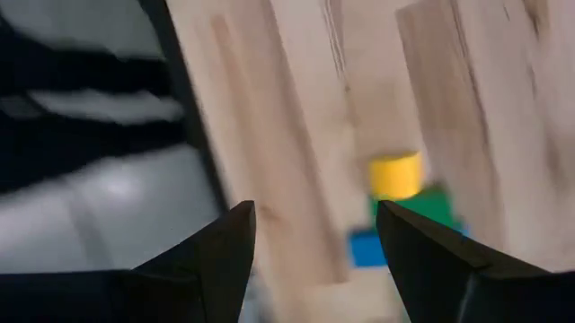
(1) Is the distance from the camera to pixel x=271, y=166 smaller than the distance from the camera to the green block at x=431, y=208? Reply YES or NO.
Solution: NO.
(2) Estimate the true distance between the yellow cylinder at x=394, y=175 and pixel x=402, y=39.
Solution: 10.0 centimetres.
(3) What is the distance between the camera and pixel x=298, y=62?
Solution: 23.7 centimetres.
(4) depth of the yellow cylinder at x=394, y=175
Solution: 22.2 centimetres.
(5) the depth at pixel x=554, y=187?
Solution: 20.7 centimetres.
